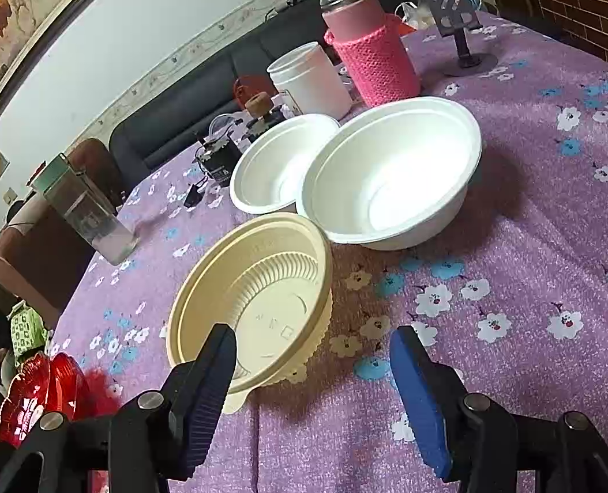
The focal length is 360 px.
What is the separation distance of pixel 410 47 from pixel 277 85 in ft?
0.886

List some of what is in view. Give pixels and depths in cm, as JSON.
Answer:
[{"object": "beige bowl", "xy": [258, 297], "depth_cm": 29.1}]

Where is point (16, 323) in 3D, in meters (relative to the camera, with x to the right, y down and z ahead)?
(-1.663, 0.454, 1.513)

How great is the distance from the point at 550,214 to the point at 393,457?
0.623ft

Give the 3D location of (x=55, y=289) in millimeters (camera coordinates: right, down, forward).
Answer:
(-1077, 193, 1252)

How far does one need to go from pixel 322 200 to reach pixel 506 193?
149mm

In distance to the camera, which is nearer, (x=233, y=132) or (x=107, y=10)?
(x=233, y=132)

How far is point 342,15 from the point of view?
0.329 m

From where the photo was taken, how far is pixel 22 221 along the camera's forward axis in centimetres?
117.2

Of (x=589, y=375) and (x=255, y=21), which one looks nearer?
(x=589, y=375)

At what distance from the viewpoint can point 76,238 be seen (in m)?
1.429

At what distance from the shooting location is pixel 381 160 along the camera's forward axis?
30.9 cm

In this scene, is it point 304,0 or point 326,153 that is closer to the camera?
point 326,153

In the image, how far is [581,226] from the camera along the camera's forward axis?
0.606ft

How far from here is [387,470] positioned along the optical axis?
6.23 inches

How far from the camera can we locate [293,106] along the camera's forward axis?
45.9 centimetres

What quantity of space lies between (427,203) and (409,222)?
79 mm

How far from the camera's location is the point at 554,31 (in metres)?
0.786
